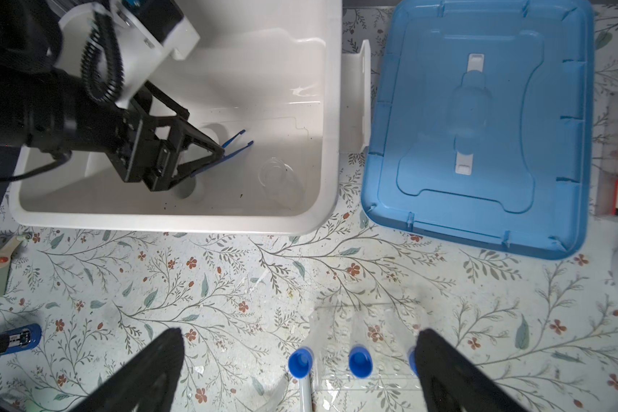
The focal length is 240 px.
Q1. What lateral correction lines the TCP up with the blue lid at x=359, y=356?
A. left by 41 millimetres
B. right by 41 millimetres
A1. B

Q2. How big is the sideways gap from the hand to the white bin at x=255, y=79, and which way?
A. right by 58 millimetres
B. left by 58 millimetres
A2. B

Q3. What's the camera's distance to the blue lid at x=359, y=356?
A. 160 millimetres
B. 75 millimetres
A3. A

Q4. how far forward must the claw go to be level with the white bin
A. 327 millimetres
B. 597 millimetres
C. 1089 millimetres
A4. A

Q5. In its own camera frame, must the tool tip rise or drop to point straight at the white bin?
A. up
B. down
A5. A

